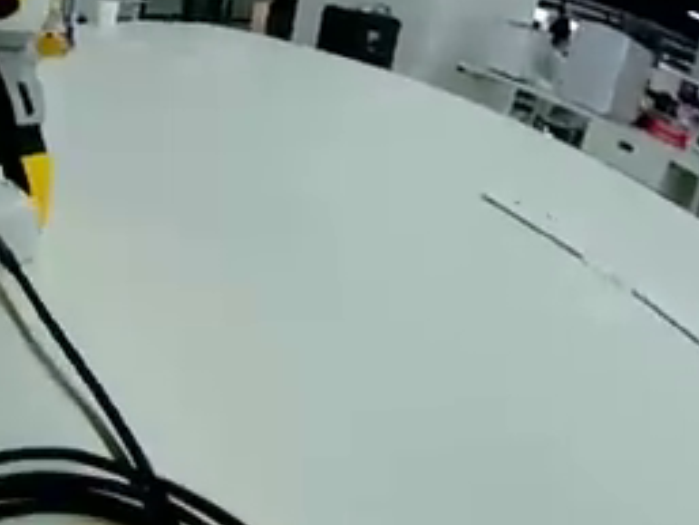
Q: Please tell me the depth of the table at 507,458 as seen from the camera. No need to be exact. Don't use digits.
A: Twenty-two centimetres.
Q: Which has more distance from the camera: the spot at pixel 597,474 or the spot at pixel 246,159?
A: The spot at pixel 246,159.
Q: Let me know the depth of the spot at pixel 382,512. No need to be exact. Don't use digits.
A: Eighteen centimetres.
Q: Estimate the camera's range to the spot at pixel 148,186. No need to be exact. Don't use digits.
A: Forty centimetres.
Q: Figure out whether the spot at pixel 512,303 or the spot at pixel 450,17 is nearer the camera.
A: The spot at pixel 512,303.
Q: the depth at the spot at pixel 605,417? No need to be exact. Don't use digits.
A: Twenty-seven centimetres.
Q: How far is the spot at pixel 246,159 located from the table at 507,458? No need to be exact. Don't use digits.
A: Thirty-six centimetres.
